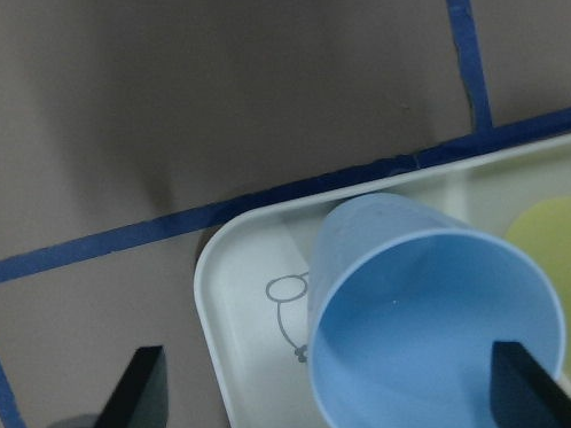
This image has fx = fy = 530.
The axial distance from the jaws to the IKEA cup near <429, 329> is 1.7 inches.
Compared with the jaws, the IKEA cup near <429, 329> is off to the right.
